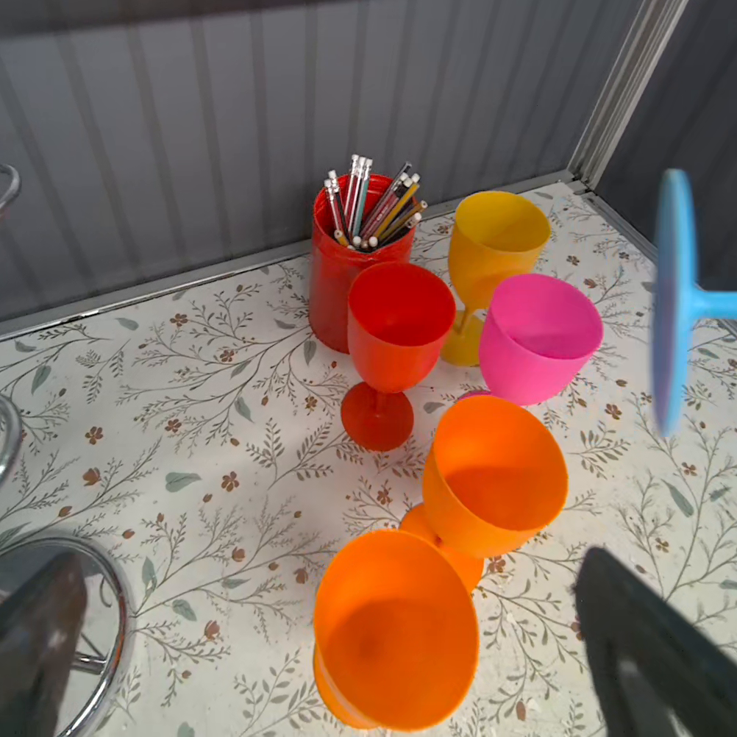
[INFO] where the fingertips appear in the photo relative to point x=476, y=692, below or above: above
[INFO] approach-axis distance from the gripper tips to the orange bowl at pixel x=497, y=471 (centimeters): 21.3
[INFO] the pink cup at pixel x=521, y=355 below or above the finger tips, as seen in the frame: above
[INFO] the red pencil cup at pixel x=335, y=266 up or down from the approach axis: down
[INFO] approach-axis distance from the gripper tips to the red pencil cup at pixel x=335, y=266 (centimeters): 36.4
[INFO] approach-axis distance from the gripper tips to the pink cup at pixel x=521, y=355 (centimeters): 24.6
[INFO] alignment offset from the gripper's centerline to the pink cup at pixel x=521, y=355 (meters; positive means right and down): (+0.146, +0.113)
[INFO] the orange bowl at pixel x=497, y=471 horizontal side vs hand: right
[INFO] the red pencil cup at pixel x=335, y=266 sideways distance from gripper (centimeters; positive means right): +1.2
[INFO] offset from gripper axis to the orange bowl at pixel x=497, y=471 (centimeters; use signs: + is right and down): (+12.9, +18.7)
